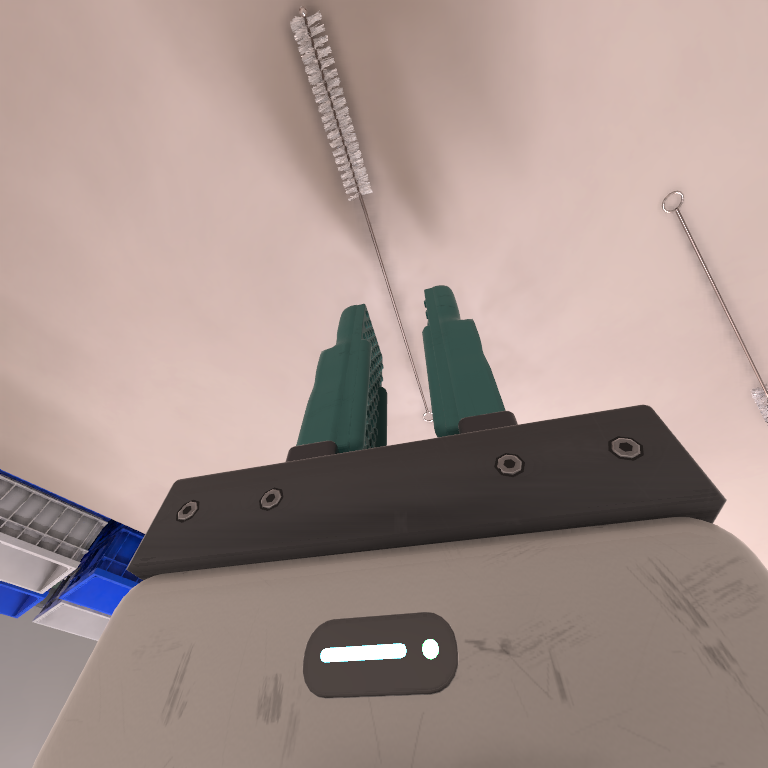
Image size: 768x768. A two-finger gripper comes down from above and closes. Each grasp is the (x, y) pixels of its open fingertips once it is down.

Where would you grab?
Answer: [[301, 171], [398, 139]]

